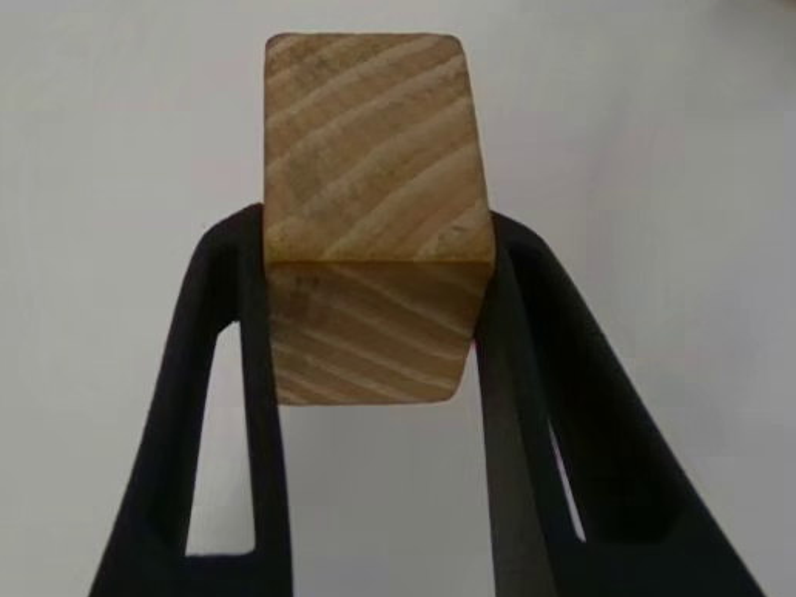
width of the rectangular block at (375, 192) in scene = 25 mm
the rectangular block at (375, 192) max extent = 48 mm
